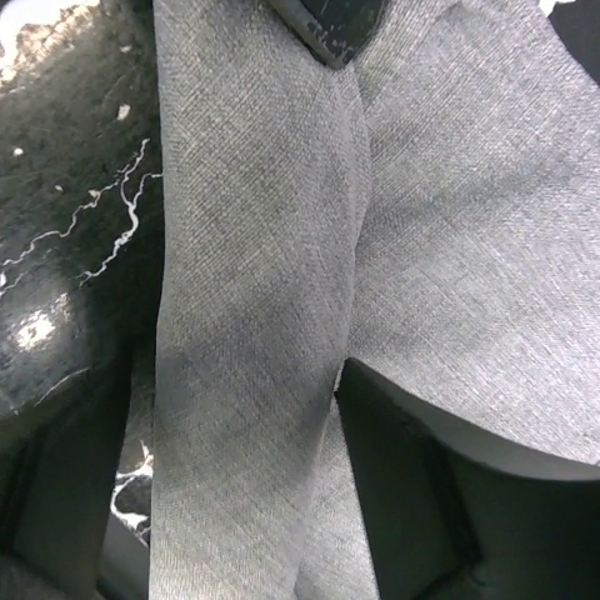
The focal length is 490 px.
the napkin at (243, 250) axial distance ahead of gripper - 0.007 m
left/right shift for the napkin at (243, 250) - 0.004 m to the right
